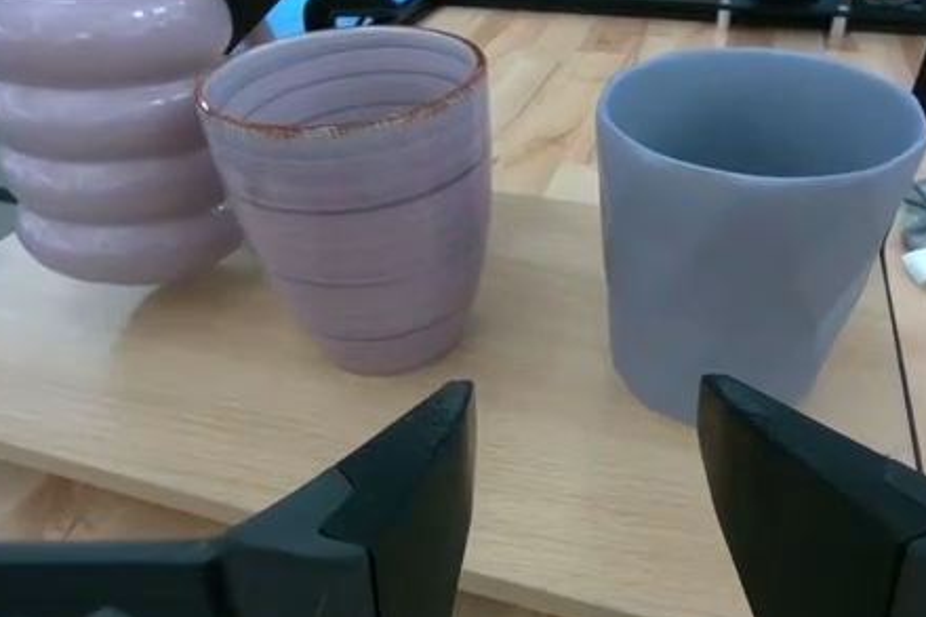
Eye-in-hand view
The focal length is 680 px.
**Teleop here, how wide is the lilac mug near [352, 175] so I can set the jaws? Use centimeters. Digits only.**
7.8

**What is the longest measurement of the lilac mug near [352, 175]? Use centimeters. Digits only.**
11.8

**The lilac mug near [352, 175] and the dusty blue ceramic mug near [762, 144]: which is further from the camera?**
dusty blue ceramic mug

